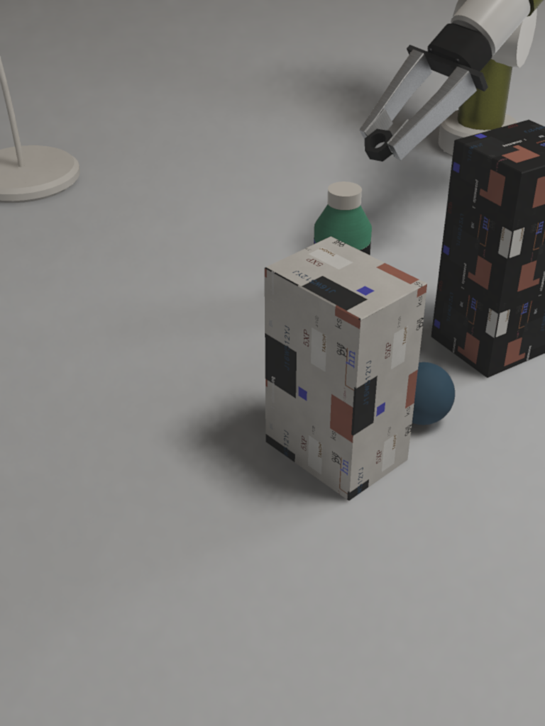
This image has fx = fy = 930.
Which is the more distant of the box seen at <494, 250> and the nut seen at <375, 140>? The nut
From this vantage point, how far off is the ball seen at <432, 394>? 71.0 cm
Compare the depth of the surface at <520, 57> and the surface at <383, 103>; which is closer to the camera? The surface at <383, 103>
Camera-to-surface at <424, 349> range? 82.6 cm
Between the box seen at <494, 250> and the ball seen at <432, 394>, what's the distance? 12.7 cm
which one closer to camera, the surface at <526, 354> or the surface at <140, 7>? The surface at <526, 354>
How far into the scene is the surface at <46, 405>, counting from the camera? 76.3 cm
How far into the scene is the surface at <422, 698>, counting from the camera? 54.1 cm
